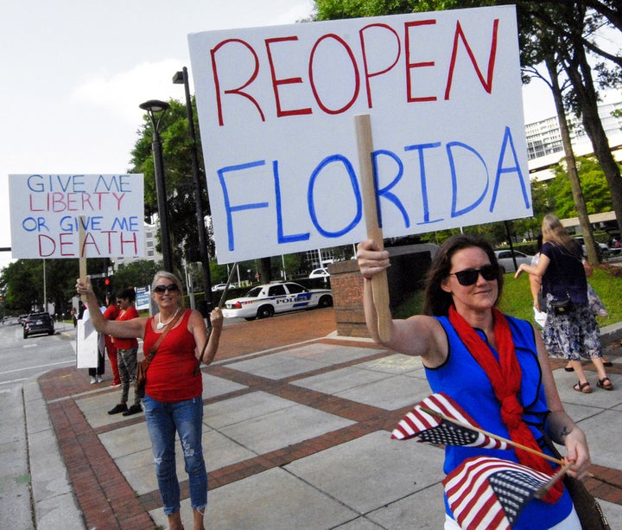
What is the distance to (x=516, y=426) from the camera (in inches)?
68.4

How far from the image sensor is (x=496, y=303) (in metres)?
2.12

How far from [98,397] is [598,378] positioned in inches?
298

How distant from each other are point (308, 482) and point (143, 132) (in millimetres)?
35051

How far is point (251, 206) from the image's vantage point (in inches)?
88.2

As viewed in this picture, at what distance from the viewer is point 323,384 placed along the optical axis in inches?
297

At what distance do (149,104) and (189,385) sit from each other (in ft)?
29.6

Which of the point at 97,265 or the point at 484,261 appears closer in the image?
the point at 484,261

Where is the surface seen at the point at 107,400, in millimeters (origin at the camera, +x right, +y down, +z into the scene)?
(-3286, 2191, 8703)

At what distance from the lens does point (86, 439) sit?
646cm

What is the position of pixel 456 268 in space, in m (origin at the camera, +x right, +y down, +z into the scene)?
(0.54, 0.01, 2.00)

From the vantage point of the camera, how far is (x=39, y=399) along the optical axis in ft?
31.8

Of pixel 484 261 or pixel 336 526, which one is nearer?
pixel 484 261

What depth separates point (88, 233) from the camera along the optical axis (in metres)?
5.54

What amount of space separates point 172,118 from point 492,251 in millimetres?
34738

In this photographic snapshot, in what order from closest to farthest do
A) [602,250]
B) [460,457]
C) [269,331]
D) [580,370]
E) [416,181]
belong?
[460,457] < [416,181] < [580,370] < [269,331] < [602,250]

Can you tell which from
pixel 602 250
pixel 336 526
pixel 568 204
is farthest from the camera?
pixel 568 204

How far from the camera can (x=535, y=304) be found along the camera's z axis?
6207 millimetres

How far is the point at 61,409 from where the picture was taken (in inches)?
337

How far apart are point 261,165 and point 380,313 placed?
0.88 meters

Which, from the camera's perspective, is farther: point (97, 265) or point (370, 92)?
point (97, 265)

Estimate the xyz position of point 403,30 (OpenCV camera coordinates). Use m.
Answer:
(0.41, -1.03, 2.38)

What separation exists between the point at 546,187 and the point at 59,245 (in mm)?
68524
